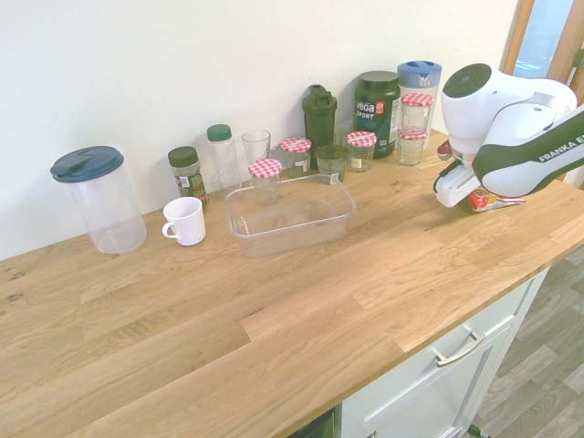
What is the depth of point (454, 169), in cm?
65.0
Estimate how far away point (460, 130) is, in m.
0.564
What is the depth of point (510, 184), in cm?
48.2
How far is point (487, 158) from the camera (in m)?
0.487
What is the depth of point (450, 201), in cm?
68.6
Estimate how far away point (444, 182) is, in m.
0.659
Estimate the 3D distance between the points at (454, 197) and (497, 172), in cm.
20.8
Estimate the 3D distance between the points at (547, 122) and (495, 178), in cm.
9.4
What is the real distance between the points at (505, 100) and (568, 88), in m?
0.076
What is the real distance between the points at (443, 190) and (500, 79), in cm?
21.6
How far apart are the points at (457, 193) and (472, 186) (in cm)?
3.4
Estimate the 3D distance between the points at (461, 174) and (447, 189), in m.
0.035
